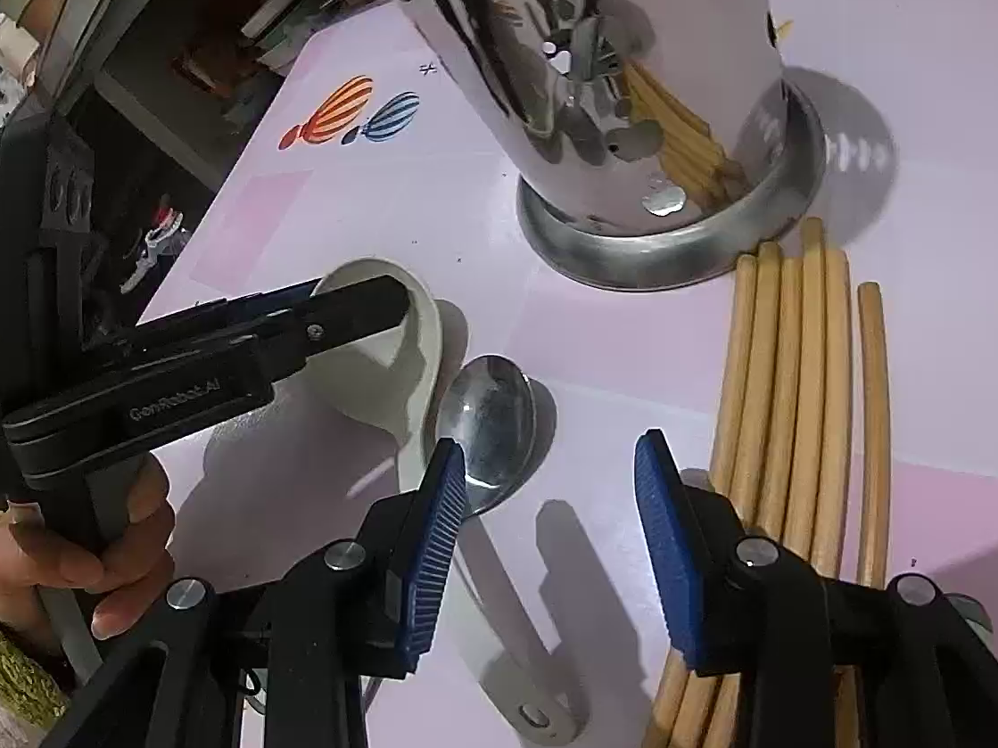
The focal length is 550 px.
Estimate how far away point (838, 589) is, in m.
0.070
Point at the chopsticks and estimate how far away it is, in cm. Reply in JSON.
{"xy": [801, 398], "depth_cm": 13.3}
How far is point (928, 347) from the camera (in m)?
0.126
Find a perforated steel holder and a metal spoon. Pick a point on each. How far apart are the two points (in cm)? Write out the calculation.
Perforated steel holder: at (640, 86), depth: about 12.3 cm
Metal spoon: at (489, 420), depth: about 16.2 cm
Difference in the image plane: about 9.5 cm
Depth difference = 16.2 - 12.3 = 3.9 cm
Distance = sqrt(difference in the image plane^2 + depth difference^2) = sqrt(9.5^2 + 3.9^2) = 10.3 cm
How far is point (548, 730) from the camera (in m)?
0.121
